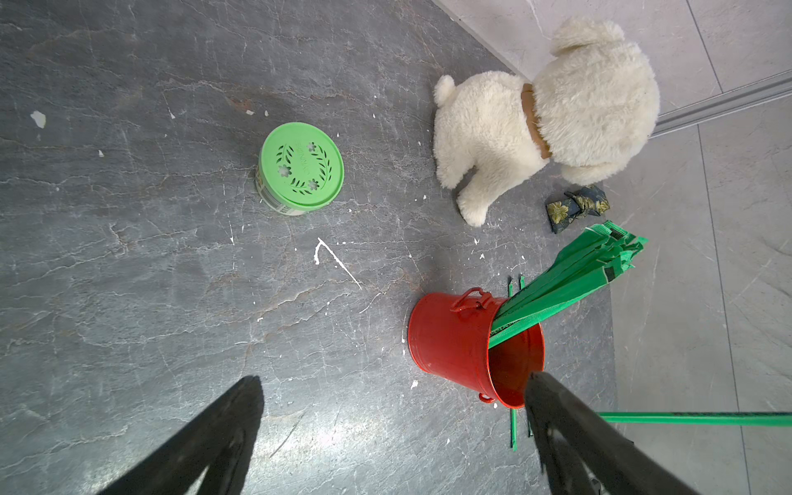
You're trying to reach the green-lidded jar. Move left or right?
=> left
Would the gripper still be short of the green-lidded jar after advancing 9.1 centimeters in the direction it points? Write 1 for yes and 0 for no.
=> 1
What planar nudge makes the fingers point straight at the white plush dog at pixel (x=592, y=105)? I need it in cm. No need to be exact.
=> right by 19, then up by 7
How far away along the pointing direction is the white plush dog from the gripper fingertips? I need it in cm. No need to be exact. Leave out the unit.
=> 23
